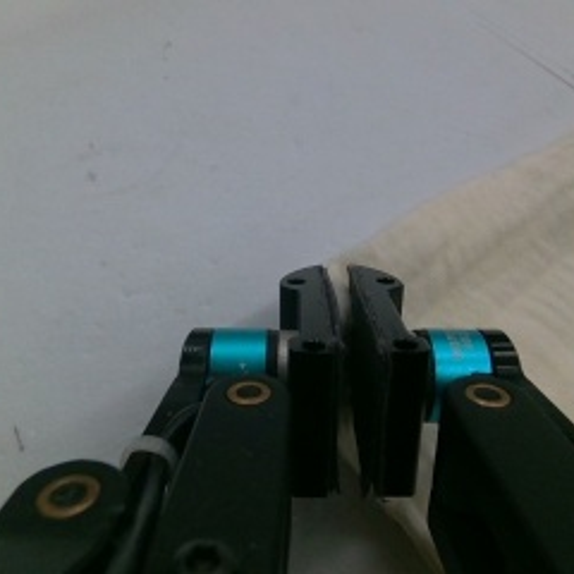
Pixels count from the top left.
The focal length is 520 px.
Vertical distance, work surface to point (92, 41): 0.0 cm.
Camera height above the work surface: 10.5 cm.
